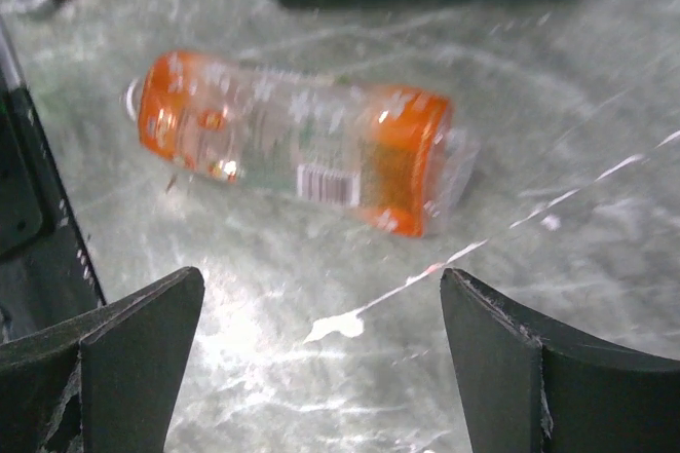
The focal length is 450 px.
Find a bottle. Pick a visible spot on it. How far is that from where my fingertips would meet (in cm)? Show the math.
Where the fingertips would meet: pixel (321, 279), depth: about 14.9 cm
Bottle: pixel (353, 147), depth: about 21.9 cm
Forward = object depth - fingertip depth = 21.9 - 14.9 = 7.0 cm
Right of the fingertips: about 1.3 cm
Down from the fingertips: about -5.6 cm
Distance = sqrt(forward^2 + right^2 + down^2) = sqrt(7.0^2 + 1.3^2 + (-5.6)^2) = 9.1 cm
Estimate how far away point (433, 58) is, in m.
0.28
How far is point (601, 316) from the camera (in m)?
0.23
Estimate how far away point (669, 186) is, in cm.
24.2
